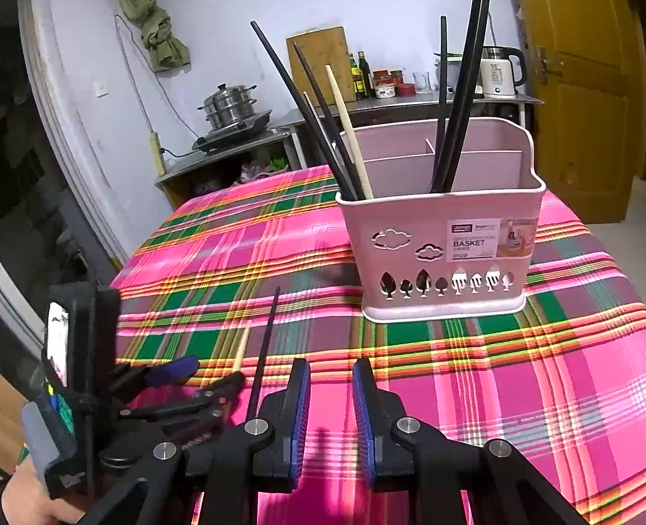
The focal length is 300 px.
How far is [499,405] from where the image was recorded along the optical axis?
6.28 inches

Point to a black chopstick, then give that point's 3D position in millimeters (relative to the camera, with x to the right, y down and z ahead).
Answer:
(264, 347), at (-53, 75, 258)

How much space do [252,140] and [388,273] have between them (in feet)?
3.983

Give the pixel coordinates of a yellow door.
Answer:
[580, 97]

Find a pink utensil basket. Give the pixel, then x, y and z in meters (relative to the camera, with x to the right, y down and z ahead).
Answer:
(442, 249), at (0.083, -0.011, 0.199)

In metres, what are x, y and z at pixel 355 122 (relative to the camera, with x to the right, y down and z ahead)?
(0.167, -0.735, 1.454)

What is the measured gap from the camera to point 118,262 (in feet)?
4.347

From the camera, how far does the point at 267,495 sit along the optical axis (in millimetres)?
149

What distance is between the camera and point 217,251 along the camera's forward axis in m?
0.434

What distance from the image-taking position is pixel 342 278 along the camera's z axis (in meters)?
0.306

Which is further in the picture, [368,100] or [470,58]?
[368,100]

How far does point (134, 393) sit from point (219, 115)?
4.673 feet

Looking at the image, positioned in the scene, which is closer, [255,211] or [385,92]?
[255,211]

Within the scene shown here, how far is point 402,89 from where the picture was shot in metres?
1.287

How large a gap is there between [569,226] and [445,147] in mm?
257

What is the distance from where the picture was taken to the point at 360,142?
254 millimetres

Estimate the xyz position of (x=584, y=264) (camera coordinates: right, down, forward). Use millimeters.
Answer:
(268, -7, 223)

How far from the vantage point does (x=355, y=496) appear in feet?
0.458

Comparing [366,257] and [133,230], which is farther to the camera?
[133,230]

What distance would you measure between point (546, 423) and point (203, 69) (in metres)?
1.990
